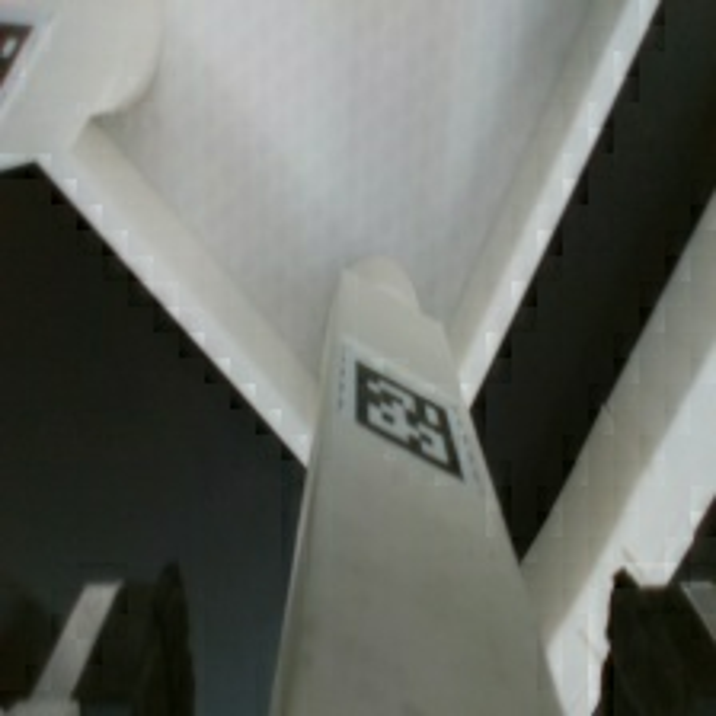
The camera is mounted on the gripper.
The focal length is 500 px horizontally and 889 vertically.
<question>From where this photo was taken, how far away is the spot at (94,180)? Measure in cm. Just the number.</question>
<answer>14.0</answer>
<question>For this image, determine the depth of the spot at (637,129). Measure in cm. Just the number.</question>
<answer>16.4</answer>
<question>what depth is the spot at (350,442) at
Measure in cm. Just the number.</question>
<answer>8.2</answer>
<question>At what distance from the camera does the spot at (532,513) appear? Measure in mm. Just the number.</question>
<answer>187</answer>
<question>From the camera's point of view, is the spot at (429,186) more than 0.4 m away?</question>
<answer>No</answer>
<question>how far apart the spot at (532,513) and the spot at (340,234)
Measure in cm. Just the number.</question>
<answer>9.1</answer>
